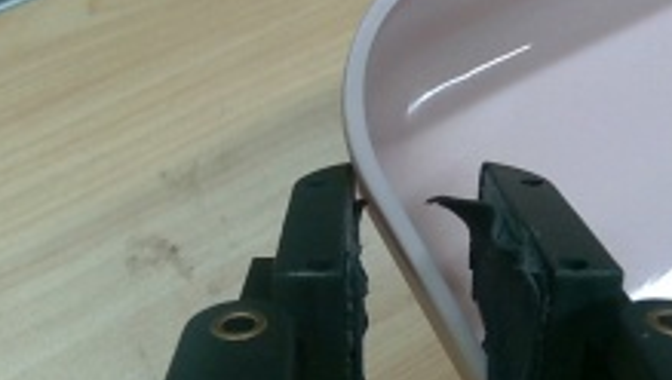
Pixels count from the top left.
From the lens, pixel (332, 75) is about 0.278 m away.
Pixel (323, 375) and pixel (332, 75) sit about 0.206 m from each other.
The camera sees pixel (323, 375) at a depth of 0.084 m.
From the viewpoint of this photo, pixel (176, 114) is 0.266 m away.
The depth of pixel (667, 209) is 0.167 m.
Out of pixel (566, 170) and pixel (197, 111), closest to the camera is pixel (566, 170).
Pixel (93, 335) appears at a camera distance of 0.228 m.
